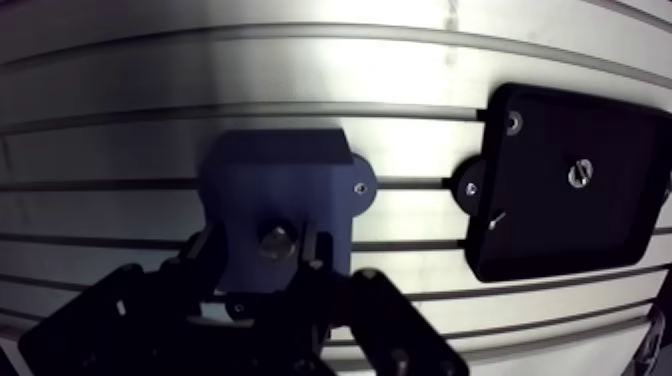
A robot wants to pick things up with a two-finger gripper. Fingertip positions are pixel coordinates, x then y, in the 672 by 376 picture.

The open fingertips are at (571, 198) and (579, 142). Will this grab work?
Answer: Yes

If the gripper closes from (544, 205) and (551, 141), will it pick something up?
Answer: No

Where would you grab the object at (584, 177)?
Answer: [[563, 196], [591, 145]]

